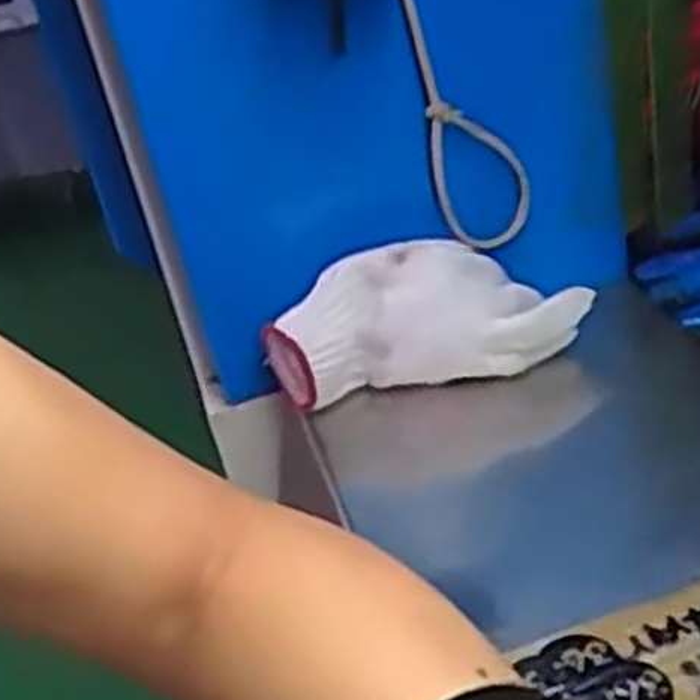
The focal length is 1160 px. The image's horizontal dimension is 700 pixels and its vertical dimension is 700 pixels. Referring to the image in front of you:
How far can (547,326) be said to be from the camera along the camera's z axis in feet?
2.177

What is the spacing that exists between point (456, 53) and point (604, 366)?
258 millimetres

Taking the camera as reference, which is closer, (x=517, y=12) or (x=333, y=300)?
(x=333, y=300)

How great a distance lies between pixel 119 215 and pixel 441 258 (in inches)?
9.10

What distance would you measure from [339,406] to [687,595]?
25.9 centimetres

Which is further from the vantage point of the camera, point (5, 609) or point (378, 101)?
point (378, 101)

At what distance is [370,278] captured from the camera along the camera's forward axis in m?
0.682

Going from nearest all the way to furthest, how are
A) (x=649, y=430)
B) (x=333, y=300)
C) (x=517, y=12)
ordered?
(x=649, y=430), (x=333, y=300), (x=517, y=12)

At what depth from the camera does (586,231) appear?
77.1cm

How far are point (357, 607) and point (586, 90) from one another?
1.664ft

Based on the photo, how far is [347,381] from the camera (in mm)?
681

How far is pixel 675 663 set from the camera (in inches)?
18.60

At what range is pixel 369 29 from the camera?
639mm

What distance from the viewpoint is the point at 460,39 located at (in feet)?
2.593

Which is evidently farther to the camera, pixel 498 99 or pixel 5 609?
pixel 498 99

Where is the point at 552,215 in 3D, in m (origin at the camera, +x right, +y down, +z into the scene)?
(0.139, -0.093, 0.785)

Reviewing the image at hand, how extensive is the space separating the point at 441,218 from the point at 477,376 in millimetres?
104

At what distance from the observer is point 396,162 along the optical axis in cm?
69.2

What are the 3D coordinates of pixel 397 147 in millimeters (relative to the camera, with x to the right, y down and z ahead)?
(29, -121, 684)

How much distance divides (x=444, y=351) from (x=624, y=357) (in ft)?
0.347

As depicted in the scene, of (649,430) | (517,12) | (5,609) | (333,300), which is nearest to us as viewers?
(5,609)

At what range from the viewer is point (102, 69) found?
0.682 m

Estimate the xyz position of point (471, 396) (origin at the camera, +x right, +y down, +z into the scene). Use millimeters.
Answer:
(71, 27, 675)
